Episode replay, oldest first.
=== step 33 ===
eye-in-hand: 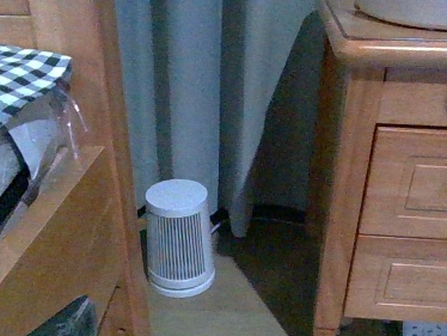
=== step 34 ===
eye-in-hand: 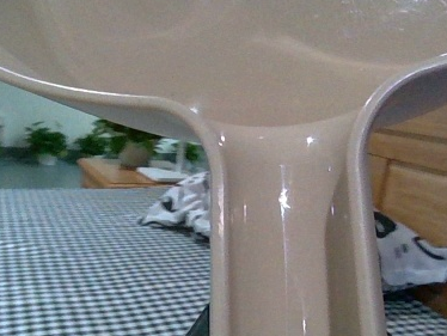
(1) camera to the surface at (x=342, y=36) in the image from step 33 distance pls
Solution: about 20.5 inches
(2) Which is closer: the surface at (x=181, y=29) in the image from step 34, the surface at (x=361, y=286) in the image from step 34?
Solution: the surface at (x=361, y=286) in the image from step 34
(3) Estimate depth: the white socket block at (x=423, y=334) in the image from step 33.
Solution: about 30.0 inches
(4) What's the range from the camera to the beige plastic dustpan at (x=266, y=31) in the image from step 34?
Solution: about 6.7 inches
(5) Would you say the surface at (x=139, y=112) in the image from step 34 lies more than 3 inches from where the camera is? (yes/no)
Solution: yes
